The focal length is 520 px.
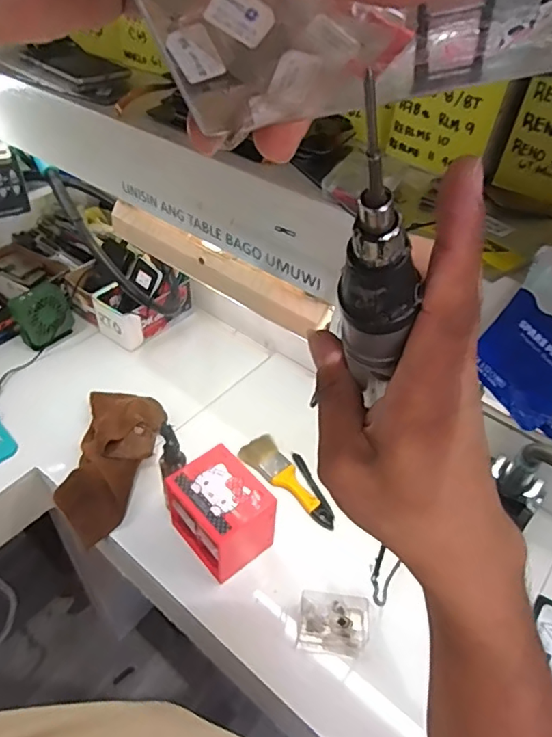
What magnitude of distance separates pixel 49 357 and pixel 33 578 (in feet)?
2.806

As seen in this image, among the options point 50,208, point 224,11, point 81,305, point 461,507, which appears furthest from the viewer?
point 50,208

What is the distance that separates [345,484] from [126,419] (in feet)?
2.248

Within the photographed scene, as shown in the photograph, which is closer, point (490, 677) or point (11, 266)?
point (490, 677)

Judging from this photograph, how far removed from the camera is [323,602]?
0.702m

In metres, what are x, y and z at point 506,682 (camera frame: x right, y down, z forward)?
(0.108, 0.147, 0.245)

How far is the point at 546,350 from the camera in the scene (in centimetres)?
34.9

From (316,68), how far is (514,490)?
0.739m

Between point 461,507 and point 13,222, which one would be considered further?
point 13,222

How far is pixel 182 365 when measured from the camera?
1.062 meters

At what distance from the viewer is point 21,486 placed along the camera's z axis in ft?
2.726

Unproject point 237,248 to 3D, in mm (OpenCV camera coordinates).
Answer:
(-39, -120, 523)

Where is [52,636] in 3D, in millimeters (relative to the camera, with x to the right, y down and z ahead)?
(-579, 695, 1356)

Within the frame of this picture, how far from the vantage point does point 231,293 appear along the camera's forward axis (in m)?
0.545

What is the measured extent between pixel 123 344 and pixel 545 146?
32.39 inches

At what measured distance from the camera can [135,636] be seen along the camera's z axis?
1355 mm

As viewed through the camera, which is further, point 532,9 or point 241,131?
point 241,131

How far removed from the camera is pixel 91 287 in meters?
1.084

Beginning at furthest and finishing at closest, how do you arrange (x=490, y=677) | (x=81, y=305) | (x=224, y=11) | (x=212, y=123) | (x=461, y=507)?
(x=81, y=305)
(x=490, y=677)
(x=461, y=507)
(x=212, y=123)
(x=224, y=11)

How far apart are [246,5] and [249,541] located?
2.240 feet

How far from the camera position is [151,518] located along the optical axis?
777 millimetres

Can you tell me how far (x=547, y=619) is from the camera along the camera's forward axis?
0.712 m

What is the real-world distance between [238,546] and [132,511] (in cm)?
19.1
